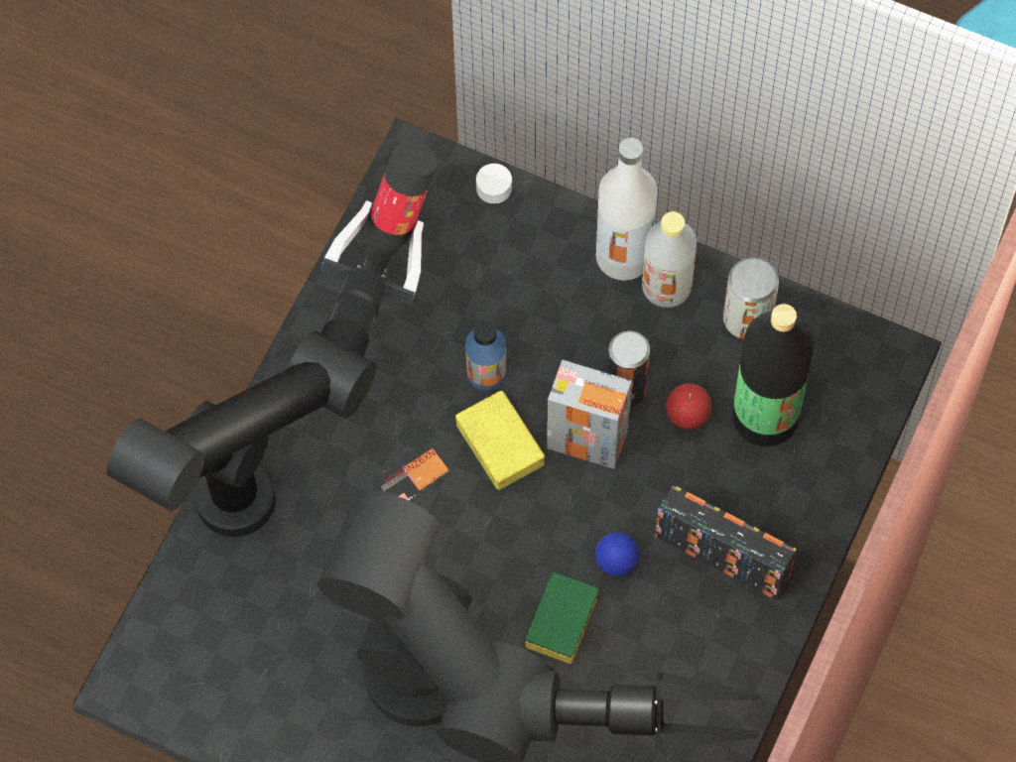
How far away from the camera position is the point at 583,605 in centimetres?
373.7

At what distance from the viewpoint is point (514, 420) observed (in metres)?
3.84

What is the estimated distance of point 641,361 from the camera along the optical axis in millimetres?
3765

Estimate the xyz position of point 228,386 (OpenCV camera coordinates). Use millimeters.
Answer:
(-464, 9, 4871)

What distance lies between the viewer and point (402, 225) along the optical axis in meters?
3.83

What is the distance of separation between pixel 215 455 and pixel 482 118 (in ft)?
3.54

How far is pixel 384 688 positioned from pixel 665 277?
0.66m

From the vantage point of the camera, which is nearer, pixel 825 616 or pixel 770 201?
pixel 770 201

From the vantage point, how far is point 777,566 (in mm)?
3684

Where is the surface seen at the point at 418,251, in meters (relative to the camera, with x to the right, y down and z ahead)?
(-0.117, -0.169, 3.815)

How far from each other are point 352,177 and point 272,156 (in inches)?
5.72

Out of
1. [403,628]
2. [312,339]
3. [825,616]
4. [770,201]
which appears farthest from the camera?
[825,616]

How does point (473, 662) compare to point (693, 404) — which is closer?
point (473, 662)

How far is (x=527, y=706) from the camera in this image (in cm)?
339.6

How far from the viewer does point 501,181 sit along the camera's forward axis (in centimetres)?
399.4

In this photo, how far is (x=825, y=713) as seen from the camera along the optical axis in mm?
3515

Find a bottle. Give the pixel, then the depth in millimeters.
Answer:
(625, 213), 3788 millimeters

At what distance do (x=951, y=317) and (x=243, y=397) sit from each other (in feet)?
4.03
